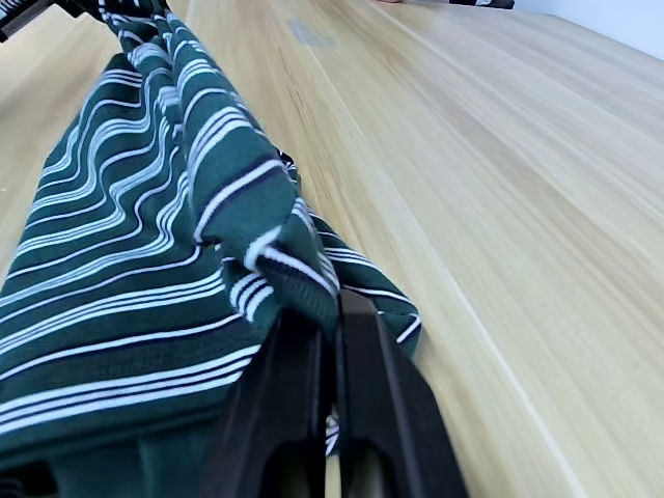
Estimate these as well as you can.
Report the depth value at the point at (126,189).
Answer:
18.4 centimetres
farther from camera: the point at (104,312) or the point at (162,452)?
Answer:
the point at (104,312)
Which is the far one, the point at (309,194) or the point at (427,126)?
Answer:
the point at (427,126)
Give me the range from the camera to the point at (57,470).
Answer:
10.1 centimetres
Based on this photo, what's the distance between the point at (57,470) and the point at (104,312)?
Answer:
5.7 centimetres
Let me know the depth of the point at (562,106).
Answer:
37.8 centimetres
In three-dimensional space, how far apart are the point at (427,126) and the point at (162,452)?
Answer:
32.9 centimetres
